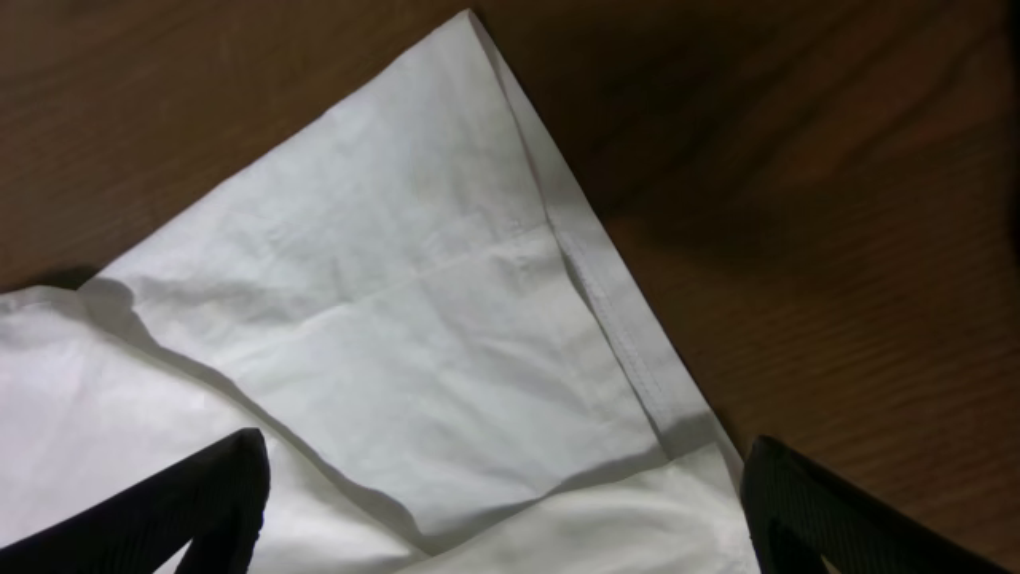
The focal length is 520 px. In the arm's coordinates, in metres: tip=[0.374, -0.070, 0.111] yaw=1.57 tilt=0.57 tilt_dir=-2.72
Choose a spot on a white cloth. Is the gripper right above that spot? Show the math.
White cloth: at (353, 294)
Where the gripper would land: (582, 396)
Error right in the image ≈ -0.109 m
Error up in the image ≈ 0.043 m
Image right, in the arm's axes = (cos(yaw), sin(yaw)) = (cos(1.57), sin(1.57)) = (0.001, 1.000)
Image up, in the arm's axes = (-sin(yaw), cos(yaw)) = (-1.000, 0.001)
Move = error right × image right + error up × image up = -0.109 × (0.001, 1.000) + 0.043 × (-1.000, 0.001) = (-0.043, -0.109) m
Goal = tip + move = (0.374, -0.070) + (-0.043, -0.109) = (0.331, -0.179) m
Length of the move = √((-0.043)² + (-0.109)²) = 0.117 m
Lined up (within 0.02 m)? 0.117 ≥ 0.02, so no
